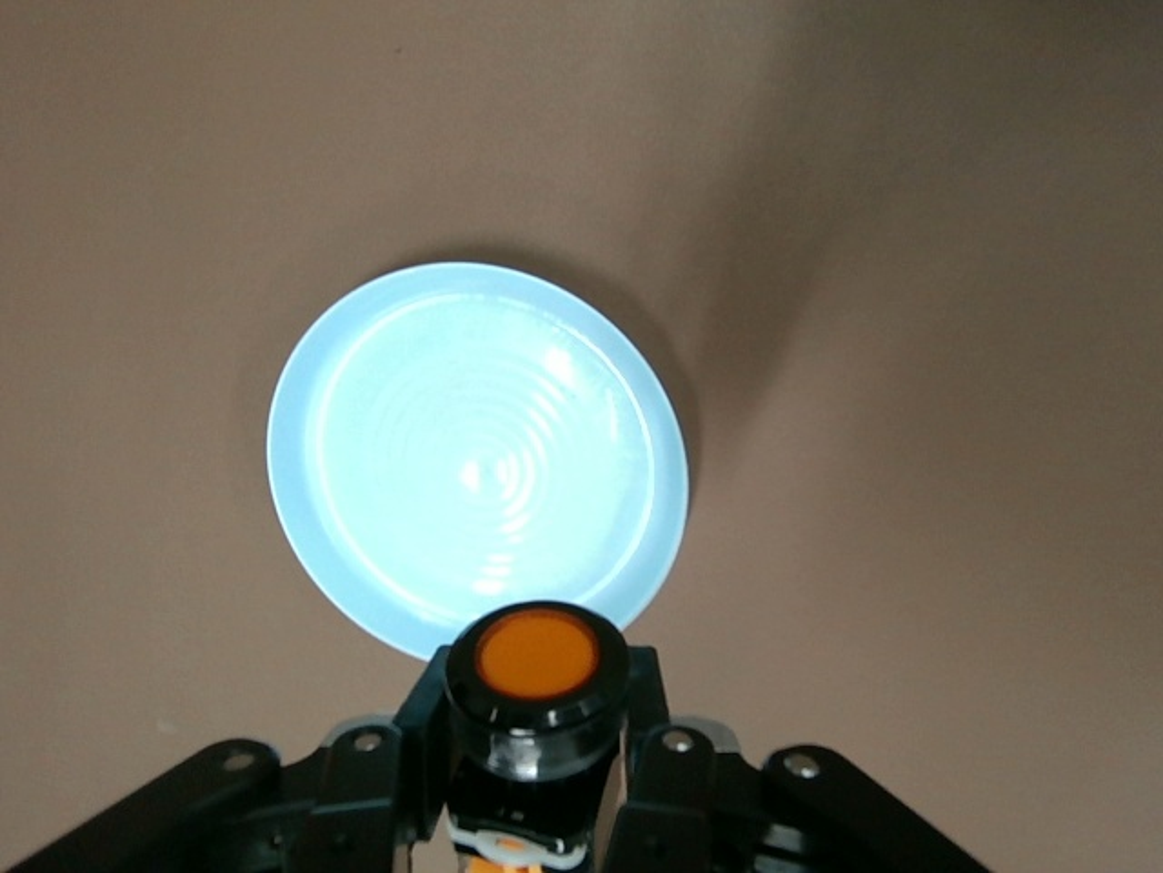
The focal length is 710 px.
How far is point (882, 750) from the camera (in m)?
0.335
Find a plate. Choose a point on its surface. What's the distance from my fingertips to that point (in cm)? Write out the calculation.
Where the fingertips would meet: pixel (543, 710), depth ~ 16.4 cm
Plate: pixel (475, 441), depth ~ 31.1 cm
Forward = object depth - fingertip depth = 31.1 - 16.4 = 14.7 cm
Right of the fingertips ~ -3.9 cm
Down from the fingertips ~ -6.4 cm
Distance = sqrt(forward**2 + right**2 + down**2) = sqrt(14.7**2 + (-3.9)**2 + (-6.4)**2) = 16.5 cm
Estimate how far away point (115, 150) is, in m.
0.300
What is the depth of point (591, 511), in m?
0.313
